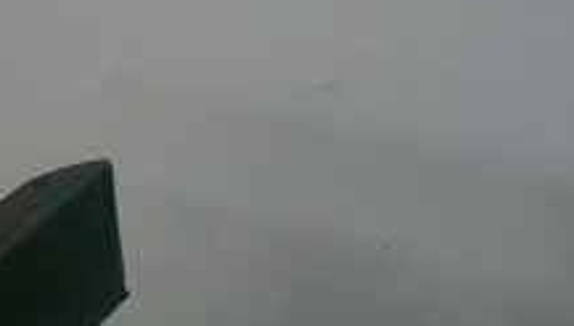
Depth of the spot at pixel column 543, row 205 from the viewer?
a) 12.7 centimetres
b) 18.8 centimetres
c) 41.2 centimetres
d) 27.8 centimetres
a
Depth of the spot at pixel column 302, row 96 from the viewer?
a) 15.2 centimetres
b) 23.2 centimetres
a
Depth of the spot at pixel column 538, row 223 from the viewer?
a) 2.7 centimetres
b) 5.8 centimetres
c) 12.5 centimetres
c
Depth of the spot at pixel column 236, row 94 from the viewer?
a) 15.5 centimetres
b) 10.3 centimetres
a
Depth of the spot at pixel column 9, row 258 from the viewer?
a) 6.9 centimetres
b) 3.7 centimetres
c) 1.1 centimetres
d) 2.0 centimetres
a
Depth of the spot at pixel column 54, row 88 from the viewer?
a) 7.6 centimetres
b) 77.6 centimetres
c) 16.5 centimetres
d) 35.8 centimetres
c
